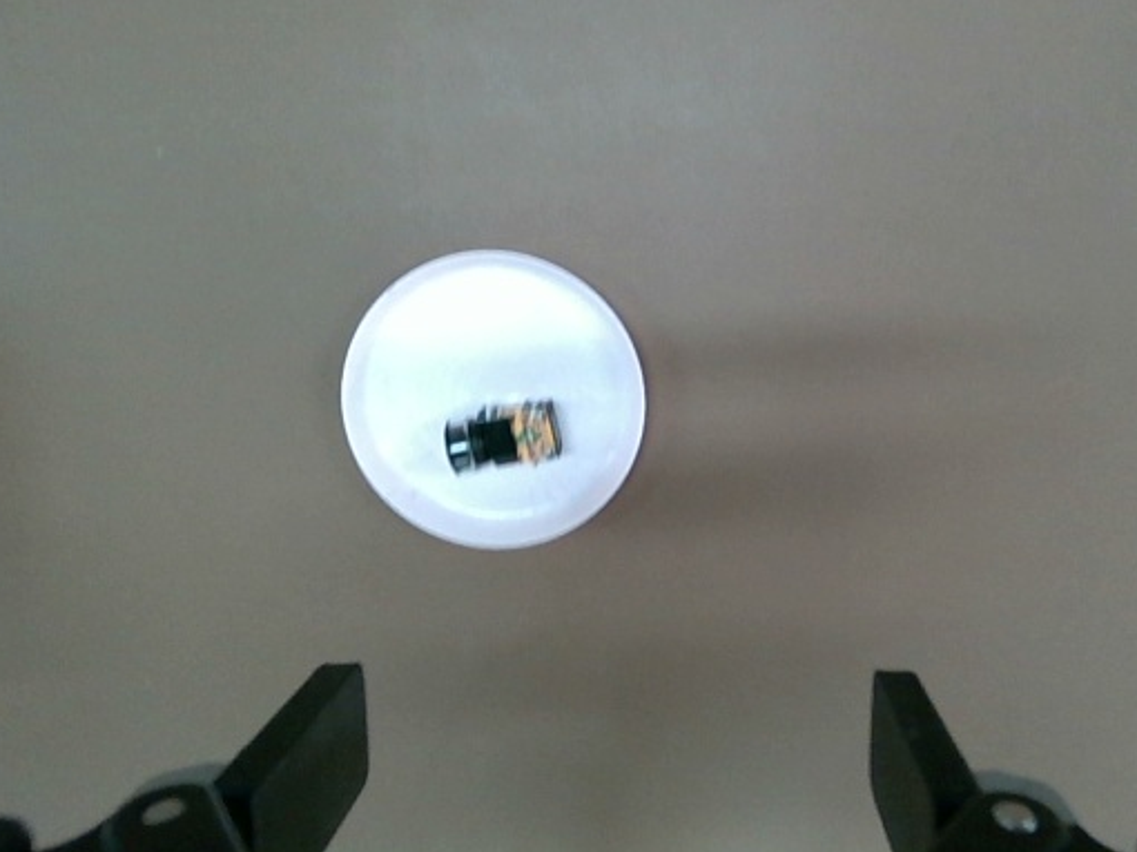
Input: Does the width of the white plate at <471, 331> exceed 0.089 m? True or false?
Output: true
